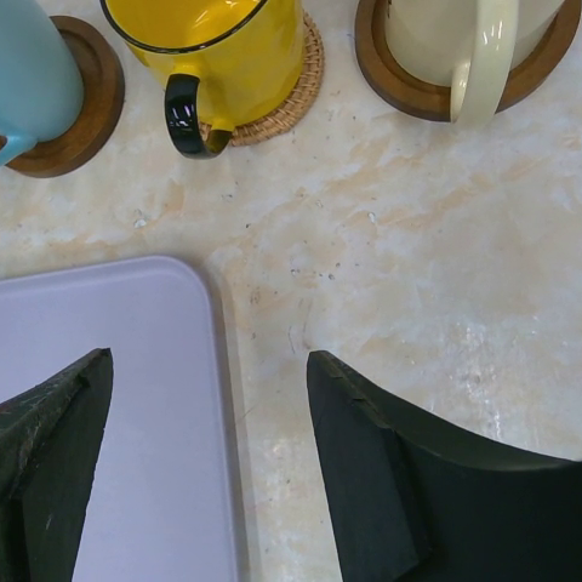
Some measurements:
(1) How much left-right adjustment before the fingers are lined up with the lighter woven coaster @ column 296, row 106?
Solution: Probably 1.8 inches to the right.
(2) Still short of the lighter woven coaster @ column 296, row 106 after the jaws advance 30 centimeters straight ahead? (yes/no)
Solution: no
